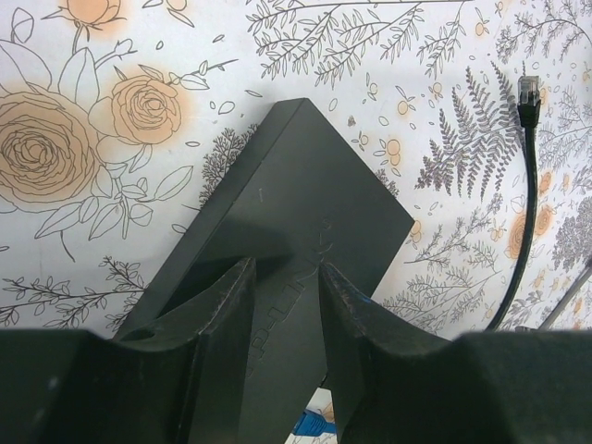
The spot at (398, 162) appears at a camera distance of 9 inches.
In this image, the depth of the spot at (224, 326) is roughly 3 inches.
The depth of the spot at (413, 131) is 9 inches.
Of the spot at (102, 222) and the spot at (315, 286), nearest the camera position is the spot at (102, 222).
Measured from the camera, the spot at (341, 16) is 7 inches away.
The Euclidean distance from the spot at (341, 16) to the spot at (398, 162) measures 3 inches.
